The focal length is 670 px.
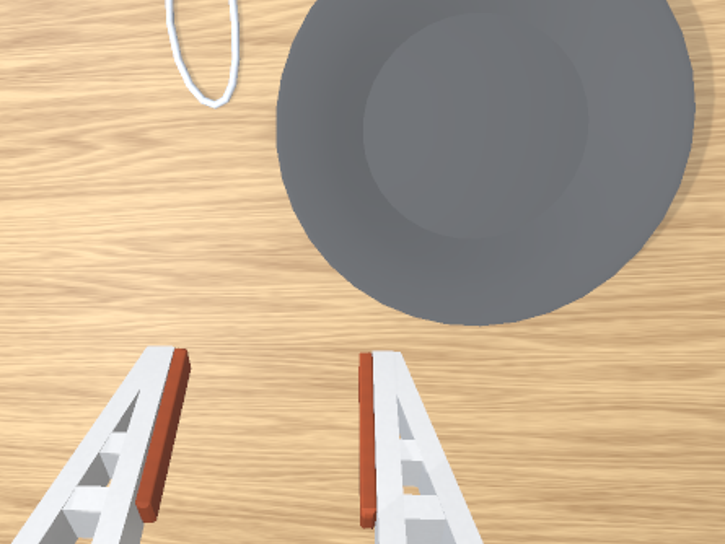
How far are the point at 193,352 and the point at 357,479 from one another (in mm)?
115

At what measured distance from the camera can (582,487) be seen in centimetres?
34.8

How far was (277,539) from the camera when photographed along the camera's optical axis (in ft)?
1.240

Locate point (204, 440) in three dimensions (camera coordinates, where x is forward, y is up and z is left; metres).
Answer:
(0.373, -0.096, 0.090)

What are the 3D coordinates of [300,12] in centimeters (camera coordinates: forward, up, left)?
(32.4, 12.7, 3.0)

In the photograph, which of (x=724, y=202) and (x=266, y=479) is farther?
(x=266, y=479)

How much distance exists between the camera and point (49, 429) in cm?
38.6

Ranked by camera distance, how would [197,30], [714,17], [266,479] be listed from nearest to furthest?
[714,17] < [197,30] < [266,479]

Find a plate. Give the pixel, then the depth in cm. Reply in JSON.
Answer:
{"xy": [484, 140], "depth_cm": 32.0}

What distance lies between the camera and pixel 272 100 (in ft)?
1.095

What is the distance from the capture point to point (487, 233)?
1.075ft

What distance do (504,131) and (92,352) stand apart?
0.834ft

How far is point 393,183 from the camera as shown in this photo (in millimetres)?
329

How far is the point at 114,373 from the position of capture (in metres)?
0.373

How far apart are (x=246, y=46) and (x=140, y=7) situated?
59mm

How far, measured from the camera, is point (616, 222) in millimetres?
308

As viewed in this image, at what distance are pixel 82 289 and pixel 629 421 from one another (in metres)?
0.299

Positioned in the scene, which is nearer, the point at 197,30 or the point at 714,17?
the point at 714,17
